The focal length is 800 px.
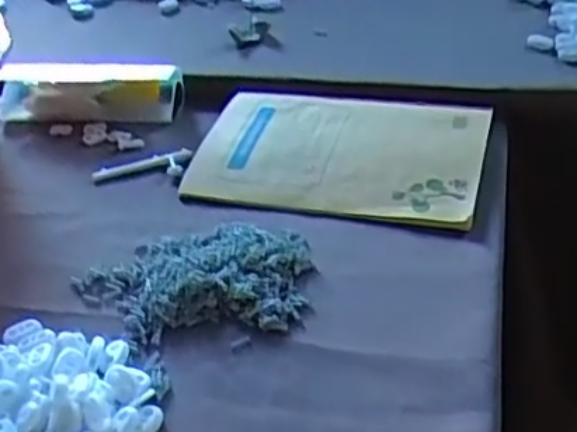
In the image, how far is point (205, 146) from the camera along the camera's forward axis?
0.604 m

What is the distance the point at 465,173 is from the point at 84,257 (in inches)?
10.48

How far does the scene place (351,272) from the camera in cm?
50.1

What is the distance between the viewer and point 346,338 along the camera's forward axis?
449mm

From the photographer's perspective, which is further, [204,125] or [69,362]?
[204,125]

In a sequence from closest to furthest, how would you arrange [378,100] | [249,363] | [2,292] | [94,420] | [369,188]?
[94,420]
[249,363]
[2,292]
[369,188]
[378,100]

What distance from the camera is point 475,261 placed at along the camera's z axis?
1.626ft

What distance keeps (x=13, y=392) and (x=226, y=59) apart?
42.6 centimetres

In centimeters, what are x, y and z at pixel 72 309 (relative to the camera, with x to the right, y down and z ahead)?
(-13.3, 5.8, 49.3)

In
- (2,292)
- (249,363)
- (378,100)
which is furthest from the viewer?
(378,100)

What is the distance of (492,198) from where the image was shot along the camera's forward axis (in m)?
0.553

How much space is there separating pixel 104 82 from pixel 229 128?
5.17 inches

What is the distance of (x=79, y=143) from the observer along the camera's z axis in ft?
2.170

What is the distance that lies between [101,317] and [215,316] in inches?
2.78

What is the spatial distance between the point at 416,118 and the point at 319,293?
0.200 metres

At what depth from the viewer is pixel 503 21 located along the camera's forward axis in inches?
29.93

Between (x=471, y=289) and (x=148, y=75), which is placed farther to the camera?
(x=148, y=75)

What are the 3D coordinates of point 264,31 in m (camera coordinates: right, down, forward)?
(-0.022, -0.174, 0.761)

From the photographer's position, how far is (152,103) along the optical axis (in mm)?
688

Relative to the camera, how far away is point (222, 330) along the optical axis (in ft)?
1.526

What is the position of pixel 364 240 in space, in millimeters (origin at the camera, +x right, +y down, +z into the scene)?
(50, 16, 521)

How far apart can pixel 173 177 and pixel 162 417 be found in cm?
23.4

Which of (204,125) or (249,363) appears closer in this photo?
(249,363)
